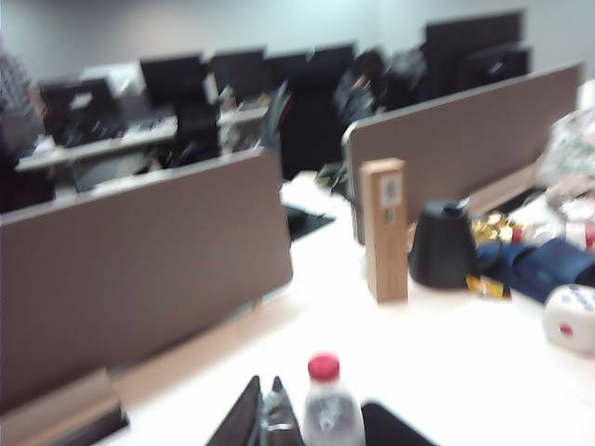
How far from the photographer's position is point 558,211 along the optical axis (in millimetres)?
1168

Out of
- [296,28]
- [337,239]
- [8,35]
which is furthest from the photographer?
[296,28]

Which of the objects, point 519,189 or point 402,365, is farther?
point 519,189

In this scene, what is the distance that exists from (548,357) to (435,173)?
581 millimetres

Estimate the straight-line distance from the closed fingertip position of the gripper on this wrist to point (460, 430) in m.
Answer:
0.585

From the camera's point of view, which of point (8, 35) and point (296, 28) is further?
point (296, 28)

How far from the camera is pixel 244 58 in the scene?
4.100 m

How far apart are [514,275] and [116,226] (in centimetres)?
75.0

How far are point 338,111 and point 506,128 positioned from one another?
119.3cm

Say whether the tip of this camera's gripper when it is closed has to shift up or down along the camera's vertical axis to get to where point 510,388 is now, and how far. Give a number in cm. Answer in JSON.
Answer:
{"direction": "down", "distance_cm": 20.8}

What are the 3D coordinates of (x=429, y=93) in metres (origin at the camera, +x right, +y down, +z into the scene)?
(0.395, -0.418, 1.354)

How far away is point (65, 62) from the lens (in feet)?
12.105

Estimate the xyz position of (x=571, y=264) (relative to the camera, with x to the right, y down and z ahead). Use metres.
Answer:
(0.475, 0.072, 0.759)

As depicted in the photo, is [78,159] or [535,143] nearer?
[535,143]

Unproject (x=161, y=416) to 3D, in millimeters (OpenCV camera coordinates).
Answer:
(-228, 305, 670)

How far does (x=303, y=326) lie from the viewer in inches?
33.07

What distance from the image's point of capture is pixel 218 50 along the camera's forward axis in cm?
416.1

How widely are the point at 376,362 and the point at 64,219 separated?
0.546 metres

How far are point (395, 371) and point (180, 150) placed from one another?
292.8 cm

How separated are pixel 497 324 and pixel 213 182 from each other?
0.578 m

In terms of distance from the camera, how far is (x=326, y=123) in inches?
92.12

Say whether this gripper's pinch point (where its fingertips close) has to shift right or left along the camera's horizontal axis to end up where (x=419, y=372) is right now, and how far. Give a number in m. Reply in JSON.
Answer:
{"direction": "right", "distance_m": 0.195}

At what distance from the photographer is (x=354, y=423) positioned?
416 mm

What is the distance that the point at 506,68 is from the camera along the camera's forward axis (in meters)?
1.427

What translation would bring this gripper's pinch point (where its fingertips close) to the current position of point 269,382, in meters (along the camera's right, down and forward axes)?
(-0.052, 0.228, 0.614)

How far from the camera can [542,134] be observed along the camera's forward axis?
55.96 inches

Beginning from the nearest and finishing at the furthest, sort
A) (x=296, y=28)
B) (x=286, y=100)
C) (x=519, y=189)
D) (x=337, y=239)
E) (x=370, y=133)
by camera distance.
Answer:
1. (x=370, y=133)
2. (x=337, y=239)
3. (x=519, y=189)
4. (x=286, y=100)
5. (x=296, y=28)
